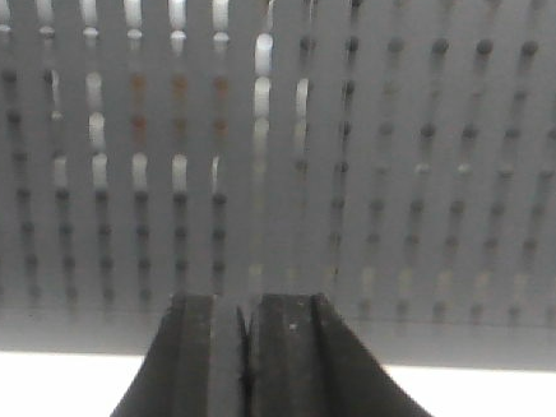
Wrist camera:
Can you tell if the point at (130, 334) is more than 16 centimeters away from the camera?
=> yes
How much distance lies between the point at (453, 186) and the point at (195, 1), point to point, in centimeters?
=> Estimated: 12.0 centimeters.
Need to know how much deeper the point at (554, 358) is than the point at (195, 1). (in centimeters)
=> It's 4.3 centimeters deeper.
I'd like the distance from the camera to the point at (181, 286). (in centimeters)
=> The point at (181, 286) sits about 24.5 centimeters away.
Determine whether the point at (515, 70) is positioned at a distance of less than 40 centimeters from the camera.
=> yes
